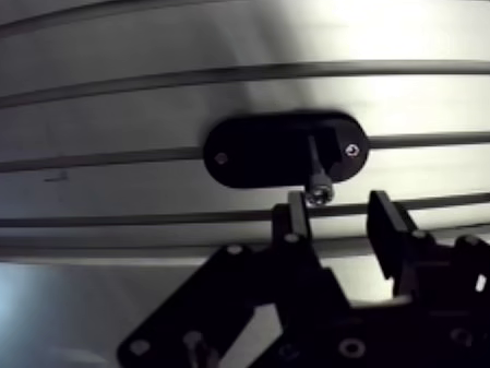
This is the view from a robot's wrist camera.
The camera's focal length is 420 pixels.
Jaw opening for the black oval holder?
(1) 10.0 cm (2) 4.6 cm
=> 2
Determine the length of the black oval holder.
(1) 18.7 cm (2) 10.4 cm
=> 2
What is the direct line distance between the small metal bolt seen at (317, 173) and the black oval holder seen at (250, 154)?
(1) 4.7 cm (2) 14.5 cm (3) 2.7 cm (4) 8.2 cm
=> 1
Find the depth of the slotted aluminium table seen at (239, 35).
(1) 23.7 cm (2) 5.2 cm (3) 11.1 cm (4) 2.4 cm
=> 1
